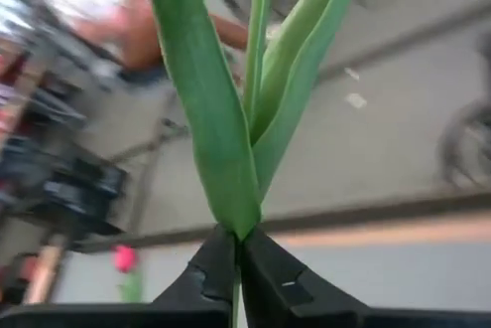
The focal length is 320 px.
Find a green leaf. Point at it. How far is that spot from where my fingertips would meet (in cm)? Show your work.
Where the fingertips would meet: at (240, 235), depth ≈ 10.9 cm
Green leaf: at (191, 48), depth ≈ 9.1 cm
Ahead = object depth − fingertip depth = 9.1 − 10.9 = -1.8 cm
Right of the fingertips ≈ -1.6 cm
Down from the fingertips ≈ -5.6 cm
Total distance = √(ahead² + right² + down²) = √((-1.8)² + (-1.6)² + (-5.6)²) = 6.1 cm
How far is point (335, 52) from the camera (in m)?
1.65
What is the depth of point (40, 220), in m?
2.29
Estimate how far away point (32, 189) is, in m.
2.22
